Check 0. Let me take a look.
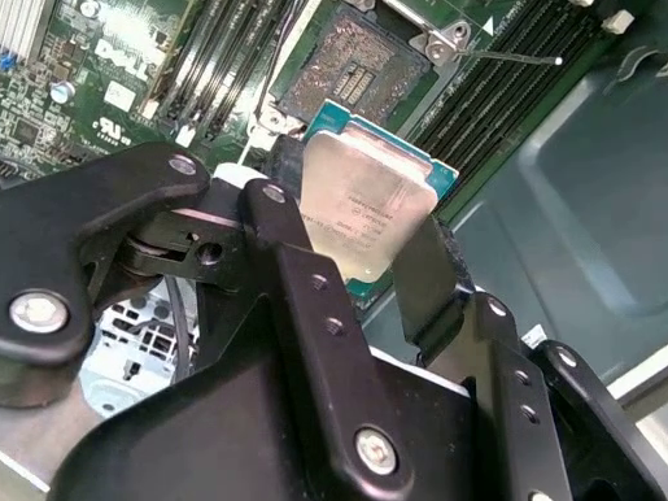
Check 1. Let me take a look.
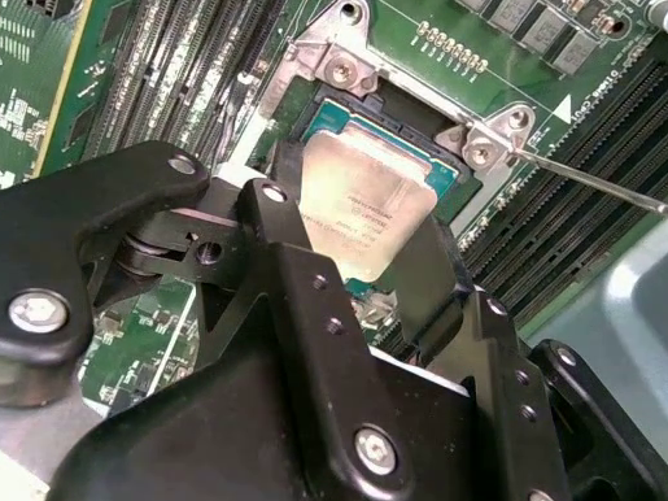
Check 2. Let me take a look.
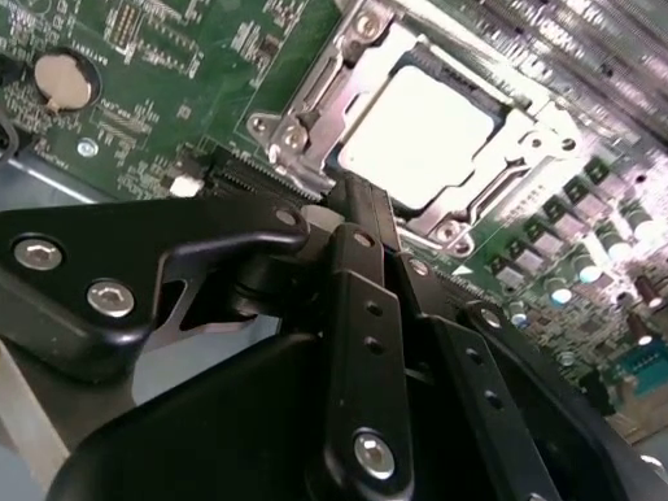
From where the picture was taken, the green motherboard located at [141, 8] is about 163 mm away.
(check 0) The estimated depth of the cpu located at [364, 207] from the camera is 151 mm.
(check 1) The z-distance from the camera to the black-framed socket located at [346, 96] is 140 mm.
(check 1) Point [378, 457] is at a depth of 62 mm.
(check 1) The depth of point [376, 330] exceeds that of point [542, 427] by 108 mm.
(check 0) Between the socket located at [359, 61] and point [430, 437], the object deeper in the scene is the socket located at [359, 61].
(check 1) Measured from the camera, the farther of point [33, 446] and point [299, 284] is point [299, 284].
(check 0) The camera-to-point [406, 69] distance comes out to 243 mm.
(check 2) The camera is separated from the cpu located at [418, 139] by 176 mm.
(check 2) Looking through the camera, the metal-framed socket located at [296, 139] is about 183 mm away.
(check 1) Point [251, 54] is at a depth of 135 mm.
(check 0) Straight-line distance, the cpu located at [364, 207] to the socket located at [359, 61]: 117 mm.
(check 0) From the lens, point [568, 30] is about 232 mm away.
